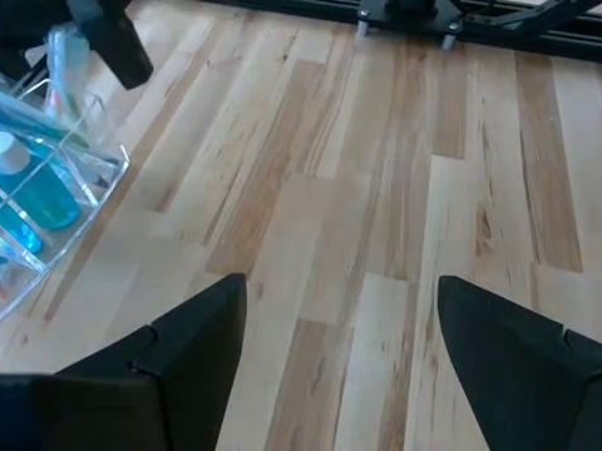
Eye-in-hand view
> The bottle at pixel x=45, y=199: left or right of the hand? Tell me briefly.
Confirmed: left.
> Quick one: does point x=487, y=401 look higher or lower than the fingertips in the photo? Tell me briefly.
Point x=487, y=401 is lower in the photo.
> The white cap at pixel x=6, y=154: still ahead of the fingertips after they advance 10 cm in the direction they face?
yep
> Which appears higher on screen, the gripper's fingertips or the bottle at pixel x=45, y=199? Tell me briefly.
In the photo, the bottle at pixel x=45, y=199 appears higher than the gripper's fingertips.
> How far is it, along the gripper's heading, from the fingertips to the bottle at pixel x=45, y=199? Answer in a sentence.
I'd say 18.8 cm.
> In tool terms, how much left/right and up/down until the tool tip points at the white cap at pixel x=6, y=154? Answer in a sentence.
Adjust 20.2 cm to the left and 1.2 cm up.
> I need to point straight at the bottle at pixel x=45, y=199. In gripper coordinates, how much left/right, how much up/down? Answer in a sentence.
The sideways and vertical offset from the gripper's axis to the bottle at pixel x=45, y=199 is 20.2 cm to the left and 2.5 cm down.
